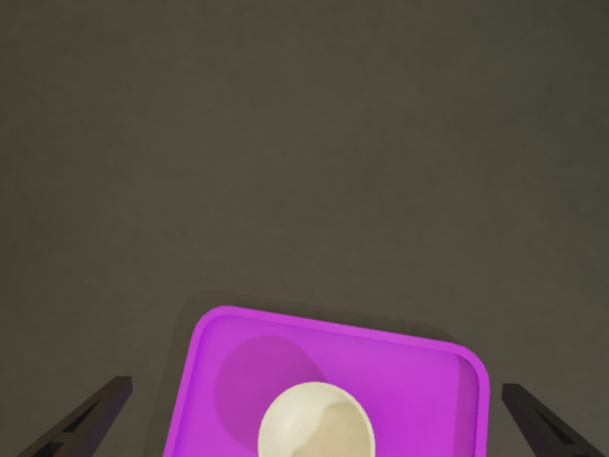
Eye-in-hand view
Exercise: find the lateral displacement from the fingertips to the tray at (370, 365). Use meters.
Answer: right 0.045
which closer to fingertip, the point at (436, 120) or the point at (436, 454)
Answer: point at (436, 454)
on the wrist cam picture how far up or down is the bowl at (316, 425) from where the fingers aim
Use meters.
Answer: down 0.170
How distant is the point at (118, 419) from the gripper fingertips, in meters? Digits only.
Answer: 0.343
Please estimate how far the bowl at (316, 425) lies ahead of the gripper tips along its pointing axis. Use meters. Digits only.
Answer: 0.207
